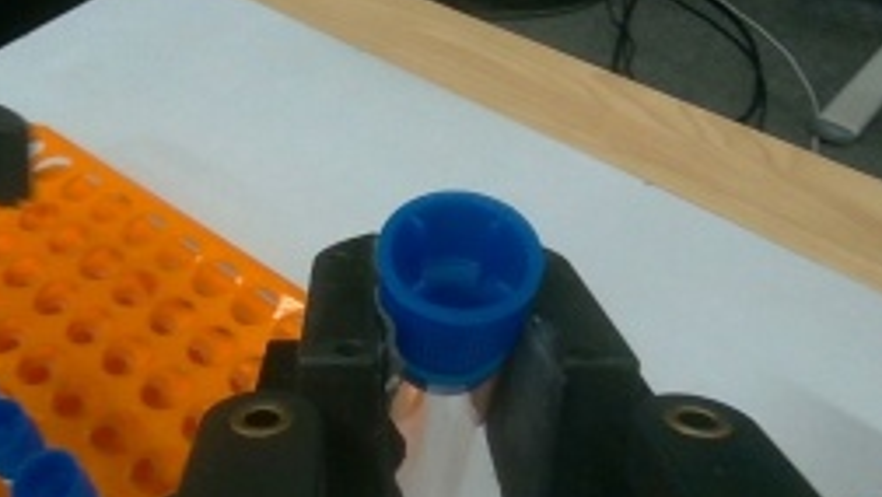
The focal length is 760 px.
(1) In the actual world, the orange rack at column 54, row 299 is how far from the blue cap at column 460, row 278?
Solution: In the real scene, the orange rack at column 54, row 299 and the blue cap at column 460, row 278 are separated by 254 millimetres, point to point.
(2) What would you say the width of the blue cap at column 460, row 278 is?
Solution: The width of the blue cap at column 460, row 278 is 18 millimetres.
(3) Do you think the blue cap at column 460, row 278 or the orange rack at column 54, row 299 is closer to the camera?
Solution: Of the two, the blue cap at column 460, row 278 and the orange rack at column 54, row 299, the one nearest the camera is the blue cap.
